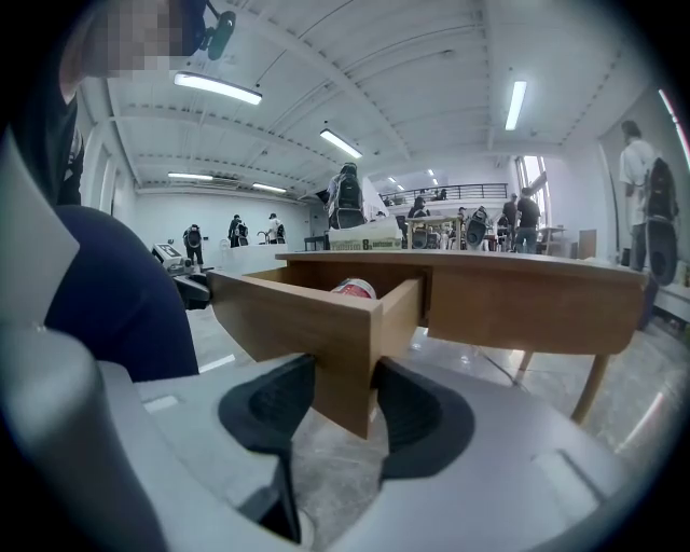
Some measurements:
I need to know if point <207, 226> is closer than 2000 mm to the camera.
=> no
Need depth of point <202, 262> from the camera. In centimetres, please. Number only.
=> 344.0
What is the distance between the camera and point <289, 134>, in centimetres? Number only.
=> 270.3
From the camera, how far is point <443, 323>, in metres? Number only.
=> 0.210
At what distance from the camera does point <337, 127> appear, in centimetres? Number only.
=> 262.8
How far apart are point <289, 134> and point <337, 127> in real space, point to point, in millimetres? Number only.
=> 1035
